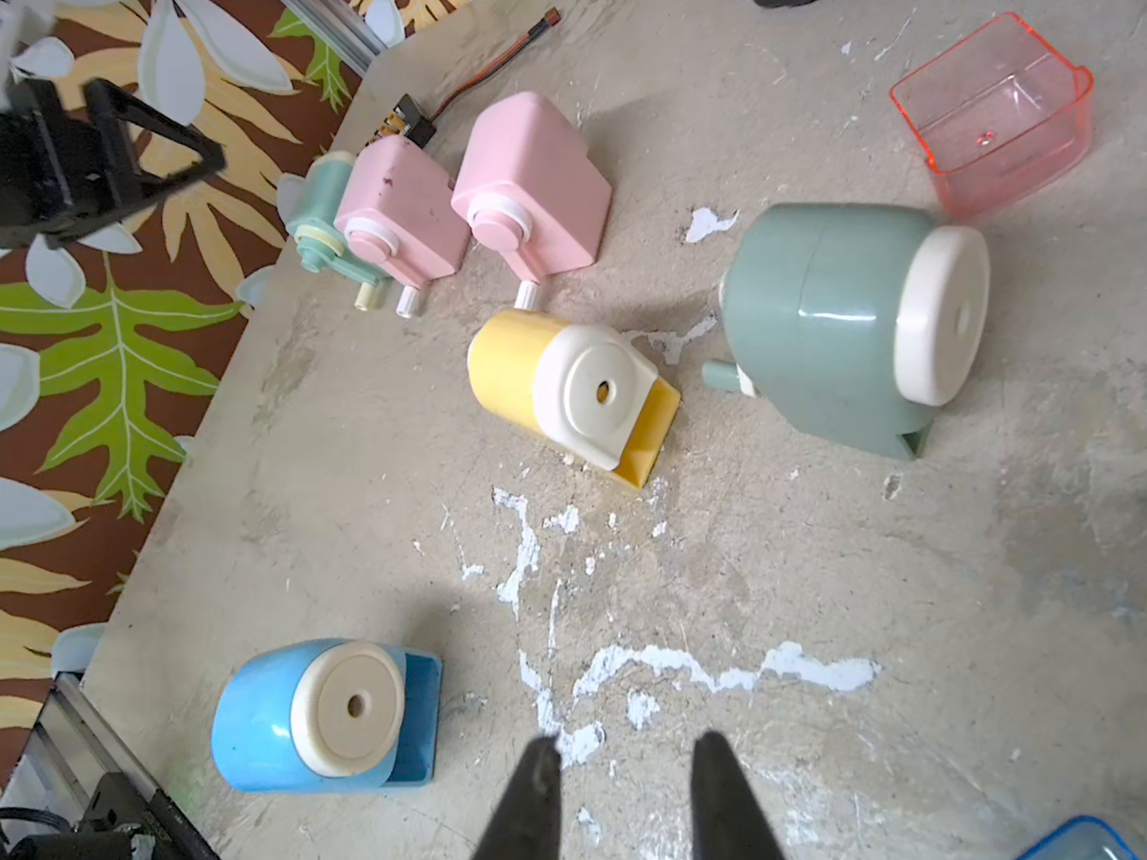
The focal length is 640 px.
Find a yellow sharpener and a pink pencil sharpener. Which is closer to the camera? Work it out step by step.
Yellow sharpener: pixel (562, 378), depth ≈ 23.7 cm
Pink pencil sharpener: pixel (531, 198), depth ≈ 33.8 cm
Depths: 23.7 < 33.8
Closer to the camera: yellow sharpener
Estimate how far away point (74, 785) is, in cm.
51.2
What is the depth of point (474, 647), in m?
0.325
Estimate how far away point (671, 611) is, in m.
0.269
